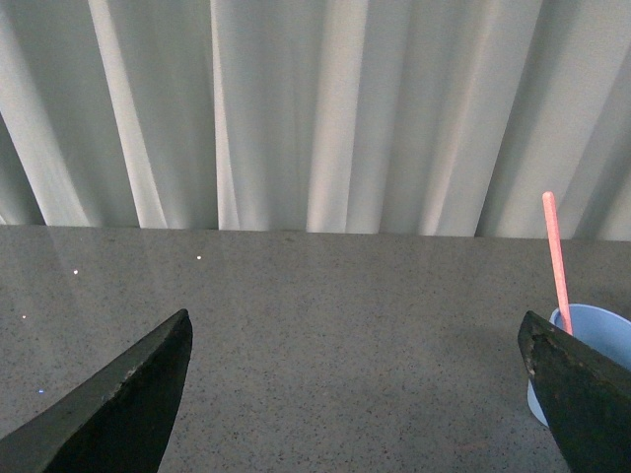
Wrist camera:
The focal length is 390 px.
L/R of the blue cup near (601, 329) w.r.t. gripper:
right
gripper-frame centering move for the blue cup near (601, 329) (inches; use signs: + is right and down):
9.9, 6.9
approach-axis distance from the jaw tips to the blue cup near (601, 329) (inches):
7.4
